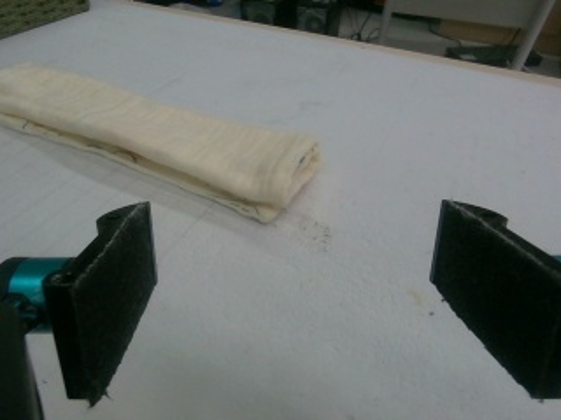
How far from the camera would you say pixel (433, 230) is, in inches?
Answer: 9.0 in
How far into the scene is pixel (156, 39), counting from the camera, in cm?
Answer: 44.4 cm
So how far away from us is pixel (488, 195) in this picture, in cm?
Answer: 25.6 cm
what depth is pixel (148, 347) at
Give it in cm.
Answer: 16.6 cm
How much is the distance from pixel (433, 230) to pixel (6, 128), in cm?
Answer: 32.6 cm
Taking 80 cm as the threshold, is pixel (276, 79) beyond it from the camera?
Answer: no
